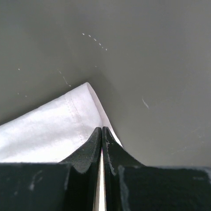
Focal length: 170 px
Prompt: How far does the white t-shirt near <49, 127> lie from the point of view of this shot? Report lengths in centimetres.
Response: around 18.5 cm

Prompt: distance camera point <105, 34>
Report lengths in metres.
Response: around 0.161 m

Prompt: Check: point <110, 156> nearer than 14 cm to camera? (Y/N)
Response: Y

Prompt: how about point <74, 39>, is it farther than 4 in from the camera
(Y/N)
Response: Y

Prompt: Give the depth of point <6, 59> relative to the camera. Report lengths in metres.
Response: around 0.174 m

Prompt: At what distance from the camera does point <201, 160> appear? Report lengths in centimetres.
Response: around 18.3 cm

